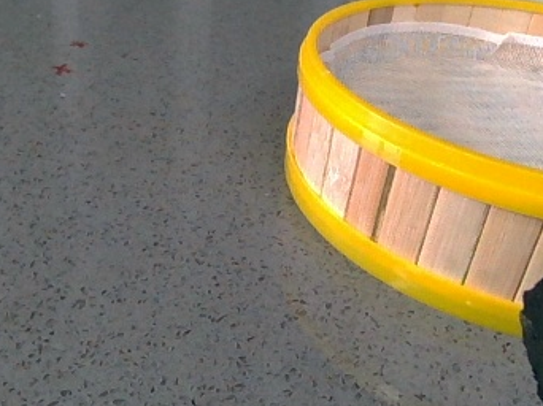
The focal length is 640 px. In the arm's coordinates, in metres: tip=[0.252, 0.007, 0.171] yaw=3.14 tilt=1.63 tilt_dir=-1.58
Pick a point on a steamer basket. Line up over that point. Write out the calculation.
Steamer basket: at (459, 225)
Where the gripper would land: below the picture
Offset right in the picture ≈ 0.087 m
Offset up in the picture ≈ 0.111 m
Picture right, in the arm's axes = (cos(yaw), sin(yaw)) = (cos(3.14), sin(3.14)) = (-1.000, 0.002)
Picture up, in the arm's axes = (-sin(yaw), cos(yaw)) = (-0.002, -1.000)
Move = offset right × picture right + offset up × picture up = 0.087 × (-1.000, 0.002) + 0.111 × (-0.002, -1.000) = (-0.087, -0.111) m
Goal = tip + move = (0.252, 0.007) + (-0.087, -0.111) = (0.165, -0.104) m
Distance to move = √((-0.087)² + (-0.111)²) = 0.141 m
Lined up before moving (within 0.02 m)? 0.141 ≥ 0.02, so no
